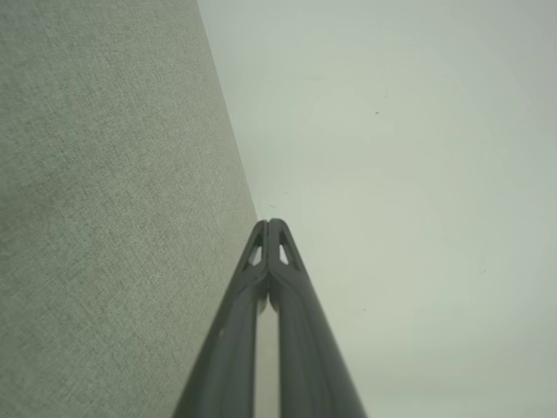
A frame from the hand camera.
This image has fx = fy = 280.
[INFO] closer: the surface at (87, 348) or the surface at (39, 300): The surface at (39, 300)
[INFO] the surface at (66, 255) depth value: 5.7 inches
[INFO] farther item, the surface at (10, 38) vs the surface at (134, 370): The surface at (134, 370)
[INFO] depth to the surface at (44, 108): 5.6 inches
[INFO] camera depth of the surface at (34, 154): 5.3 inches
